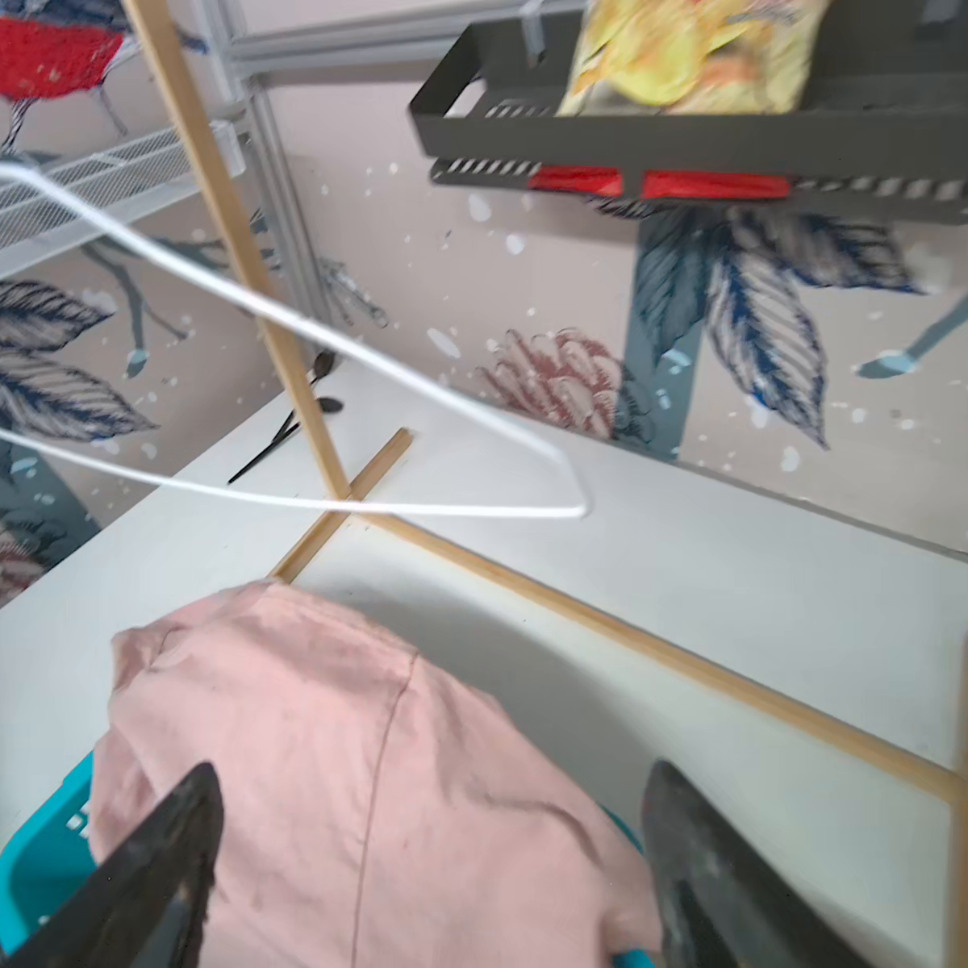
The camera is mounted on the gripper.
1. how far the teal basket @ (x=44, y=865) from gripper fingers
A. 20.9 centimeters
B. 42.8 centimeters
B. 42.8 centimeters
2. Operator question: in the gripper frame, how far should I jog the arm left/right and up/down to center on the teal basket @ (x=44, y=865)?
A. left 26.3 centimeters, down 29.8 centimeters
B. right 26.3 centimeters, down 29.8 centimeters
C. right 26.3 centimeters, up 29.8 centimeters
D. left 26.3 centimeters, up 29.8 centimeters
A. left 26.3 centimeters, down 29.8 centimeters
